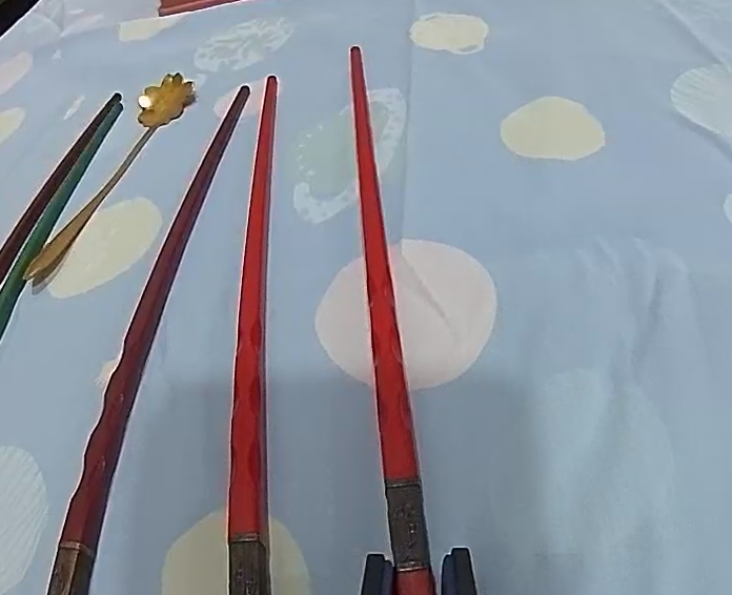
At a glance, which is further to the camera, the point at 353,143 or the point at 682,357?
the point at 353,143

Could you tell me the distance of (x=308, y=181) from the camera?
211 millimetres

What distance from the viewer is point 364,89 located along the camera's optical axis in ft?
0.797

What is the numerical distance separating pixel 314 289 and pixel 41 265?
0.109 metres

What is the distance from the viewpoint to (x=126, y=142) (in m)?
0.264

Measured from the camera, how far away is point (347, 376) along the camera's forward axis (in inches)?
6.11

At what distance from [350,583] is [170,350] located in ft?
0.278

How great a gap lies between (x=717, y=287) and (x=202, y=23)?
0.971ft

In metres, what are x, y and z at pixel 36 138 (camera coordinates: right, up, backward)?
(-0.167, 0.087, -0.297)

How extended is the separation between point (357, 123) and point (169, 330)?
0.325 feet

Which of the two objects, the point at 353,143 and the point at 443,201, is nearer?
the point at 443,201

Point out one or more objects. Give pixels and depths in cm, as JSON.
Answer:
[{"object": "pale blue tablecloth", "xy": [628, 446], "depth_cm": 12.7}]

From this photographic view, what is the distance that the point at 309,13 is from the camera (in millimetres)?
308

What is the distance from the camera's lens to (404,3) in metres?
0.296

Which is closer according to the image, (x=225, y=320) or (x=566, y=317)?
(x=566, y=317)

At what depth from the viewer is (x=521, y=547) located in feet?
0.387

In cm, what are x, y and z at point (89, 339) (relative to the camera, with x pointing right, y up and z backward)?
(-8.4, -1.0, -18.5)

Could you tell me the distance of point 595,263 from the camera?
0.163 meters
